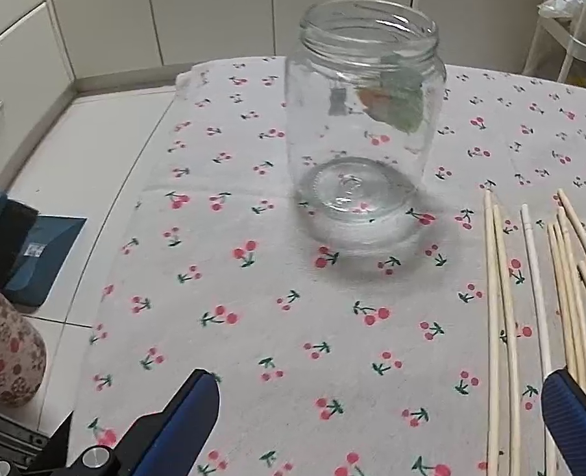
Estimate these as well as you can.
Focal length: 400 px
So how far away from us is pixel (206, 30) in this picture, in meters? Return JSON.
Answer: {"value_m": 1.053}
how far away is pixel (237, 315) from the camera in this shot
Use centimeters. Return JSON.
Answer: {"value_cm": 20.6}
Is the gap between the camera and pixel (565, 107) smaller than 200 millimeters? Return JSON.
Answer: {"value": false}
